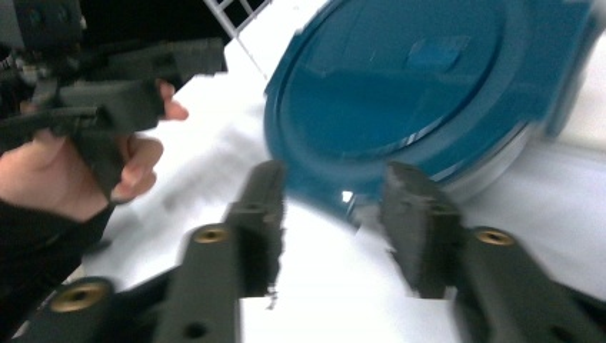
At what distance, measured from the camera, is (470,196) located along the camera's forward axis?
17.1 cm

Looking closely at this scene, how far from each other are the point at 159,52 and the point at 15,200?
0.483 feet

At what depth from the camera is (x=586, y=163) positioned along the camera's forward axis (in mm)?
150

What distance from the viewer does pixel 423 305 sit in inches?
5.96

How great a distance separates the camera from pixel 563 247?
0.453 feet

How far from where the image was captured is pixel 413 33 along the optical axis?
17.1cm

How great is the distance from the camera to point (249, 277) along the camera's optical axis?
0.262 feet

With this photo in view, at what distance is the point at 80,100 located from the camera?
0.533 feet

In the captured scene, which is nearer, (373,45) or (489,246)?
(489,246)

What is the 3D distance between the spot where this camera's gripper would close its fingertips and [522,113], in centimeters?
8.4

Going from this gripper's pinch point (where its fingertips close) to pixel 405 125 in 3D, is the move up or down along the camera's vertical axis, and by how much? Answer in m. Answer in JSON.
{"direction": "up", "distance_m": 0.029}

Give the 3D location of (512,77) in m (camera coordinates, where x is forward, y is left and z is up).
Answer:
(0.131, -0.089, 0.040)

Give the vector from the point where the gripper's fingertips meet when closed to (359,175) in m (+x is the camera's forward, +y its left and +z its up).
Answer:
(0.040, -0.019, 0.005)

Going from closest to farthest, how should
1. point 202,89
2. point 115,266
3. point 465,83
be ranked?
1. point 465,83
2. point 115,266
3. point 202,89

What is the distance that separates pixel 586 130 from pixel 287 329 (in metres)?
0.186

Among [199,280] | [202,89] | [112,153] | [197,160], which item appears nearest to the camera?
[199,280]

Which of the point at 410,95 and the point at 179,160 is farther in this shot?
the point at 179,160

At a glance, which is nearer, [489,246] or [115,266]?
[489,246]

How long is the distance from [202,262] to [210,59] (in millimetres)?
193

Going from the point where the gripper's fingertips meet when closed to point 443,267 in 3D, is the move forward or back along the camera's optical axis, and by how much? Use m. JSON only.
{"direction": "back", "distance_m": 0.040}

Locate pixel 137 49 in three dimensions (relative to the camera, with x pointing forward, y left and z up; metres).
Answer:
(0.231, 0.123, 0.091)

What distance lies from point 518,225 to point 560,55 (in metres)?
0.079

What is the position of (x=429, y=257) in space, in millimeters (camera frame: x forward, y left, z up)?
(72, -29, -20)

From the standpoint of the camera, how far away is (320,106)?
188 mm

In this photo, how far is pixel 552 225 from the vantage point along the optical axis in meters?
0.146

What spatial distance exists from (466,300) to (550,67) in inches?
4.48

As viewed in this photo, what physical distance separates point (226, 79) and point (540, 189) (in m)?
0.395
